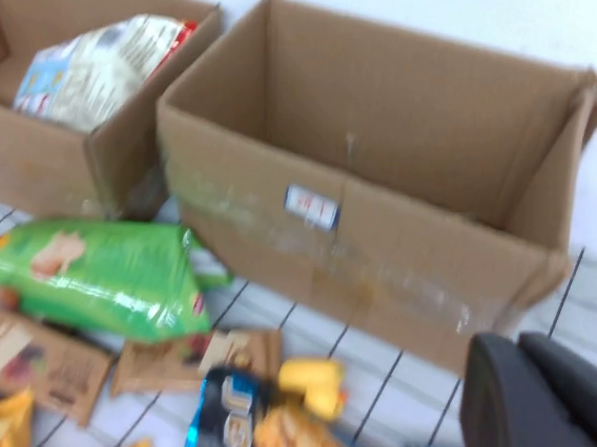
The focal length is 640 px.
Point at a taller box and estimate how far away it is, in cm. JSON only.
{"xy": [376, 171], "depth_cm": 61.9}
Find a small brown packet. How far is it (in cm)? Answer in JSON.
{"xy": [172, 365], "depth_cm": 50.1}
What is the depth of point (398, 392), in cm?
50.8
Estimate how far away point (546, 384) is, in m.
0.10
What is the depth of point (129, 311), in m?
0.49
